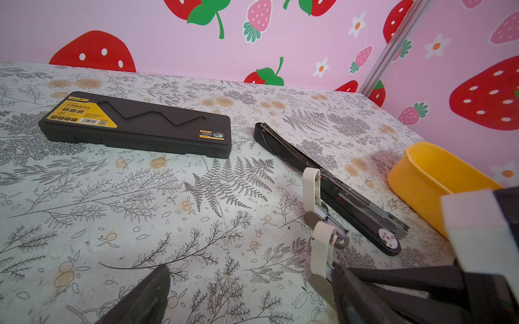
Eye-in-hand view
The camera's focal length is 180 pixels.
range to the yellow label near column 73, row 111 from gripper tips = 32.1 cm
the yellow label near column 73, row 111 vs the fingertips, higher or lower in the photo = higher
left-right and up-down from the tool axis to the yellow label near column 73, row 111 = 24.7 cm left; 4.2 cm up
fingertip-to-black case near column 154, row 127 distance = 25.7 cm
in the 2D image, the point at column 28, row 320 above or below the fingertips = below
